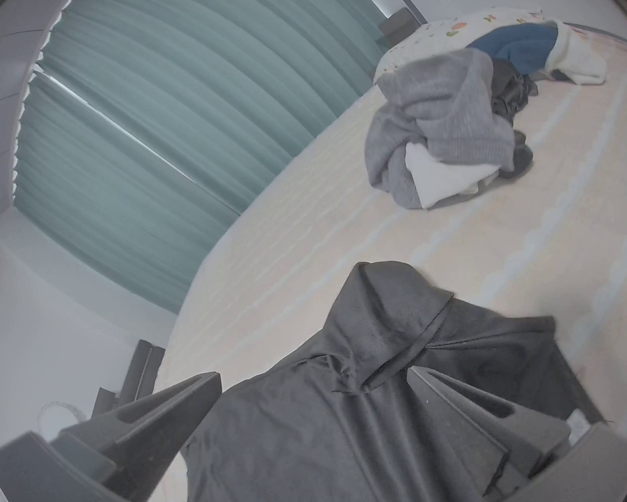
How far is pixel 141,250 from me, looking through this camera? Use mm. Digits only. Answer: 1581
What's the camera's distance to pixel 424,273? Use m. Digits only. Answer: 0.186
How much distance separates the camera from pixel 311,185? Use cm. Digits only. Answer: 57.3
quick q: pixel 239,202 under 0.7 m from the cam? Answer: No
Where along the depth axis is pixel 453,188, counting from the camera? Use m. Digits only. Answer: 0.186
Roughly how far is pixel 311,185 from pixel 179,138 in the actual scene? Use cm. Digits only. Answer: 120.9
